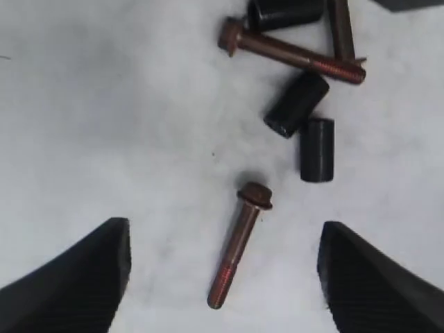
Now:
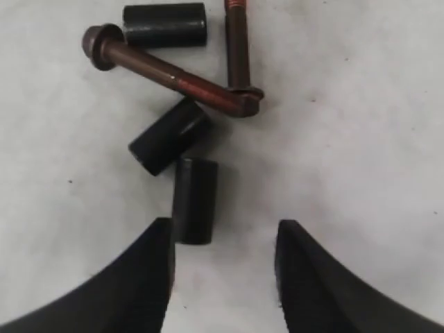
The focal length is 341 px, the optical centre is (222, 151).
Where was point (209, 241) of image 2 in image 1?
[332, 178]
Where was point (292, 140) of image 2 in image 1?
[375, 90]
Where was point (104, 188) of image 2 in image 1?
[241, 154]
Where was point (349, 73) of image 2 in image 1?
[413, 31]
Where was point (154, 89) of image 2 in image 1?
[270, 65]
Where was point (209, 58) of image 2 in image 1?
[312, 31]
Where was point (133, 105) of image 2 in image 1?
[254, 82]
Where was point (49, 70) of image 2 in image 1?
[177, 61]
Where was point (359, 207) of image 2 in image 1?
[418, 131]
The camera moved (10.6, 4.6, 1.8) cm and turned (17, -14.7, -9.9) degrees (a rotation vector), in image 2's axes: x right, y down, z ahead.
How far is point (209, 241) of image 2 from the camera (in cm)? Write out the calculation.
Same point in image 1: (332, 178)
Lens distortion: small
Without the rotation = (332, 178) rotated by (-17, 14.7, 9.9) degrees = (437, 329)
Shift in x = 437 - 209 = 228 px
Pixels from centre = 437 - 222 = 215 px
Depth = (focal length * move right - pixels from centre * move ahead) / shift = (341 * 10.6 - 215 * 1.8) / 228 = (3614.6 - 387) / 228 = 3227.6 / 228 = 14.2 cm
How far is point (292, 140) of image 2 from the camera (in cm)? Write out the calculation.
Same point in image 1: (375, 90)
Lens distortion: small
Without the rotation = (375, 90) rotated by (-17, 14.7, 9.9) degrees = (498, 231)
Shift in x = 498 - 292 = 206 px
Pixels from centre = 498 - 222 = 276 px
Depth = (focal length * move right - pixels from centre * move ahead) / shift = (341 * 10.6 - 276 * 1.8) / 206 = (3614.6 - 496.8) / 206 = 3117.8 / 206 = 15.1 cm
